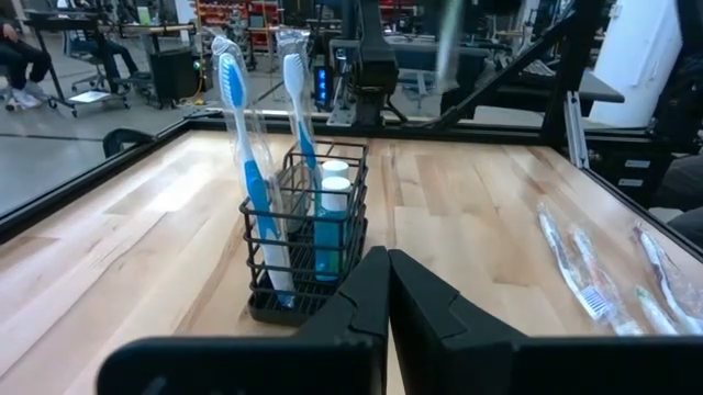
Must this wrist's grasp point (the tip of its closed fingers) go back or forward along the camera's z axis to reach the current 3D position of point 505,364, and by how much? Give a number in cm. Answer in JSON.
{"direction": "back", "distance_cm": 7.0}

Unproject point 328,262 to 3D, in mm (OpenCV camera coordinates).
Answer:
(-20, 48, 279)

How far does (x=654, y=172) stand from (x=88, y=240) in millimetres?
774

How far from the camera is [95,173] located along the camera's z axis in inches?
16.78

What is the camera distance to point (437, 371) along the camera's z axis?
62 mm

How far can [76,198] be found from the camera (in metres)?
0.393

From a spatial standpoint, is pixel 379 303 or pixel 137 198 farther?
pixel 137 198

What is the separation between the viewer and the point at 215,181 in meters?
0.472

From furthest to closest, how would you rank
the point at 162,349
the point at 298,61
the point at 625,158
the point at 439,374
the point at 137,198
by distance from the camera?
the point at 625,158
the point at 137,198
the point at 298,61
the point at 439,374
the point at 162,349

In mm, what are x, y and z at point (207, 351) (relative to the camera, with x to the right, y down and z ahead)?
(-15, 15, 35)

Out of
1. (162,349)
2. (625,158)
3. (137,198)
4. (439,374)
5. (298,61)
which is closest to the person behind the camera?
(162,349)

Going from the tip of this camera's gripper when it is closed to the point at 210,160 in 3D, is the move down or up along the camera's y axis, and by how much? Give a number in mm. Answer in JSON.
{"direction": "up", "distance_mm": 80}

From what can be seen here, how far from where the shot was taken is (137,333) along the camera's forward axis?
0.842ft

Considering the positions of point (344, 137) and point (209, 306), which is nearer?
point (209, 306)

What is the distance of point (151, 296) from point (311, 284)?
0.131 metres

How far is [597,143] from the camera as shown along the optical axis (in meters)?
0.563

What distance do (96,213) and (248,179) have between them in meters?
0.250

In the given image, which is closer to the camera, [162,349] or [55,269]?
[162,349]

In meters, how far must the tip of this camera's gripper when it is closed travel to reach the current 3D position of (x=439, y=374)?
0.050

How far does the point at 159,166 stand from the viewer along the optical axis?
493mm

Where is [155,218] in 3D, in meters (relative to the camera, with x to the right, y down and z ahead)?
(-0.213, 0.018, 0.380)

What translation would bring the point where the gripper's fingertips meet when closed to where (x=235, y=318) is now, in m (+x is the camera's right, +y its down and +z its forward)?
(-0.104, 0.073, 0.171)

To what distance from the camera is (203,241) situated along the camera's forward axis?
358 millimetres

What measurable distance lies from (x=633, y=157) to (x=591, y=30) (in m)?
0.212

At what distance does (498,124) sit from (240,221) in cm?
51.8

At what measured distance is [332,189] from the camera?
25.6cm
